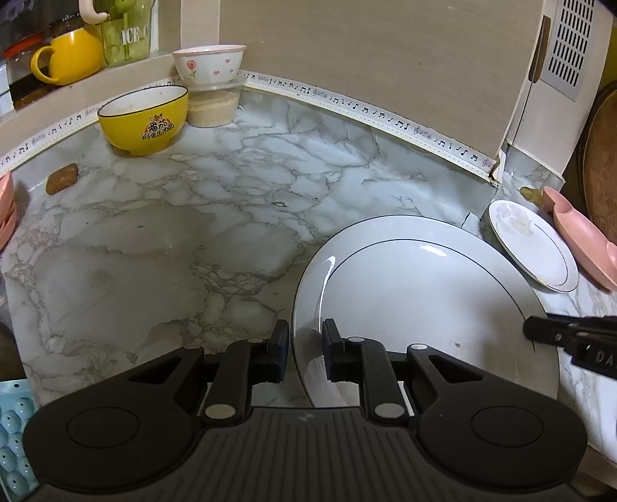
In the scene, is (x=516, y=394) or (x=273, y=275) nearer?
(x=516, y=394)

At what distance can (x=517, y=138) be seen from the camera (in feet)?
1.317

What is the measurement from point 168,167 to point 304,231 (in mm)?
203

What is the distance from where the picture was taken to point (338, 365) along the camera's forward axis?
0.101 m

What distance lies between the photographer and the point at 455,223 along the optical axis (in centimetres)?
30.3

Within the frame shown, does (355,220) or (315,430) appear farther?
(355,220)

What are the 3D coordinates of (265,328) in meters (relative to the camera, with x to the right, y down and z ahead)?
(-0.027, 0.050, 0.195)

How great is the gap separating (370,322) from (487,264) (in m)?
0.120

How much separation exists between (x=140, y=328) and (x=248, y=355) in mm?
137

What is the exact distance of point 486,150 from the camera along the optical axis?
272 millimetres

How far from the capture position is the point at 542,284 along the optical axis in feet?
0.823

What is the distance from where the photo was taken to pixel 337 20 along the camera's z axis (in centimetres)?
28.1

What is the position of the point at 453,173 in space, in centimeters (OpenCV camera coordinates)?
(17.6, -9.9, 30.2)

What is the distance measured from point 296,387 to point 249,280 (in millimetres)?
91

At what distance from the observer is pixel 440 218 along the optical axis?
1.000ft

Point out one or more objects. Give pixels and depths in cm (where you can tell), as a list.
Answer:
- white trim strip [347, 104]: 35.3 cm
- lidded plastic tub [214, 106]: 39.1 cm
- yellow mug [68, 58]

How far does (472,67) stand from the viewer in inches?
8.80

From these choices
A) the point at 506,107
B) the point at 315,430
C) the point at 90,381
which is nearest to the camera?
the point at 315,430
